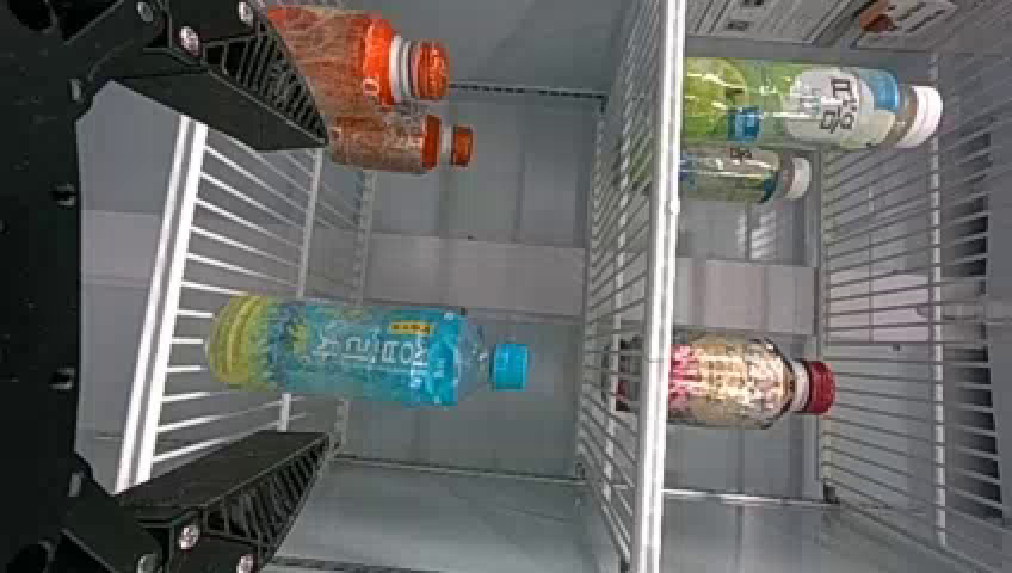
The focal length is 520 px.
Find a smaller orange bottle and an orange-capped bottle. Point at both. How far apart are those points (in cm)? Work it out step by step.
Smaller orange bottle: pixel (402, 144), depth ≈ 46.5 cm
Orange-capped bottle: pixel (371, 70), depth ≈ 33.8 cm
Difference across the image ≈ 1.6 cm
Depth difference = 46.5 - 33.8 = 12.7 cm
Straight-line distance = √(difference across the image² + depth difference²) = √(1.6² + 12.7²) = 12.8 cm
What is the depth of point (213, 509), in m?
0.117
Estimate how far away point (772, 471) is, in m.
0.613
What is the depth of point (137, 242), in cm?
64.3
